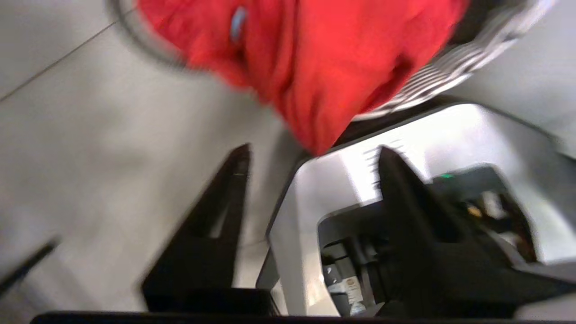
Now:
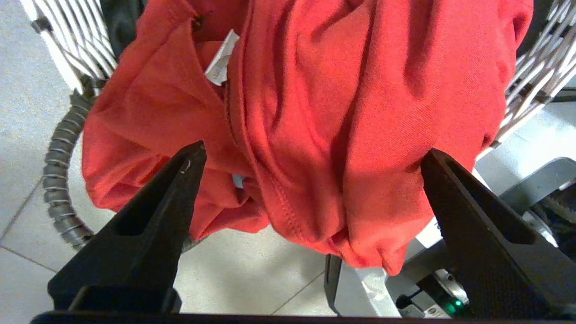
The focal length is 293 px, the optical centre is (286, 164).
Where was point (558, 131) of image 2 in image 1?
[495, 142]
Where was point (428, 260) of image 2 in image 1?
[361, 221]
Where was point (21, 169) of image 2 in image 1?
[65, 33]
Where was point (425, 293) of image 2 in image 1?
[349, 259]
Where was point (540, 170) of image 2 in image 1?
[472, 172]
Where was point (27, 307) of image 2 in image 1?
[13, 157]
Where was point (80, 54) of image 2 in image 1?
out of view
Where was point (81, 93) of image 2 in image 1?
out of view
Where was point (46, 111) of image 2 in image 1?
out of view
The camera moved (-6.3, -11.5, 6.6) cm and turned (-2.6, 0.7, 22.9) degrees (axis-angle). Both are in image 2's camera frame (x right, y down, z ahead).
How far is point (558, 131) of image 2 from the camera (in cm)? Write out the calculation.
In image 1: (495, 142)
Lens distortion: too large to triangulate
Depth: about 31.7 cm
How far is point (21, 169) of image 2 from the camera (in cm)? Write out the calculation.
In image 1: (65, 33)
Lens distortion: small
Corrected for the turn = (65, 33) rotated by (2.6, -0.7, -22.9) degrees = (19, 116)
Shift in y = 116 - 169 = -53 px
Pixels from centre = 116 - 164 = -48 px
Depth = (focal length * move down - pixels from centre * move ahead) / shift = (293 * (-11.5) - (-48) * 6.6) / (-53) = (-3369.5 - (-316.8)) / (-53) = -3052.7 / (-53) = 57.6 cm
